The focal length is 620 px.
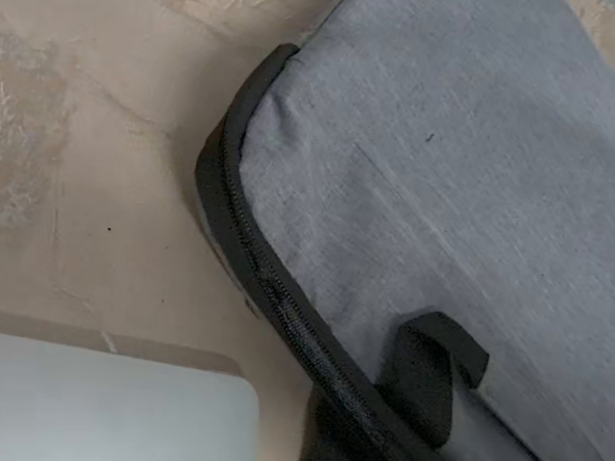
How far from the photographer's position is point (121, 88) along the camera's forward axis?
257 mm

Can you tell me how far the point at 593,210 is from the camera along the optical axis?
14.24 inches

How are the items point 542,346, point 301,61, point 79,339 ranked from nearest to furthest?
point 79,339
point 301,61
point 542,346

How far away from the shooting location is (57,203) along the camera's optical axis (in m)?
0.224

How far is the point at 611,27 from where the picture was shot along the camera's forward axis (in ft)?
1.782

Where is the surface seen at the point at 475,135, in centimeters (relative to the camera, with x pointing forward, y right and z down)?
(32.2, 7.5, -4.0)

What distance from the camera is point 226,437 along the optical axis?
22.8cm

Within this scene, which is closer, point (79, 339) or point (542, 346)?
point (79, 339)

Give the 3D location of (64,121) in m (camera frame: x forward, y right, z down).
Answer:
(0.236, -0.096, -0.040)

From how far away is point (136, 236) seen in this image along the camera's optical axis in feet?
0.788

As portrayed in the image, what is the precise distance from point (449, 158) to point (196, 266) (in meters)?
0.129

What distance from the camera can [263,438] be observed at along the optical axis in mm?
247

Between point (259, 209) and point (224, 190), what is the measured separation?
0.017 m

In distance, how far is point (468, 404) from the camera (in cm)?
27.0

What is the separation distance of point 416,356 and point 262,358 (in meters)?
0.062

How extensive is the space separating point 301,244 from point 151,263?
6.0 cm

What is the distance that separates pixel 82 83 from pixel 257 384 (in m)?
0.135

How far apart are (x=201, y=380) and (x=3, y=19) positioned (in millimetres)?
151

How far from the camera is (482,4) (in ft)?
1.191

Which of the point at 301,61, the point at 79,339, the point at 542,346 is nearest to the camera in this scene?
the point at 79,339

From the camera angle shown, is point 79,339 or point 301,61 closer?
point 79,339

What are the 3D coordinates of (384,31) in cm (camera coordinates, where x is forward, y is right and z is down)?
(31.3, 3.2, -8.5)
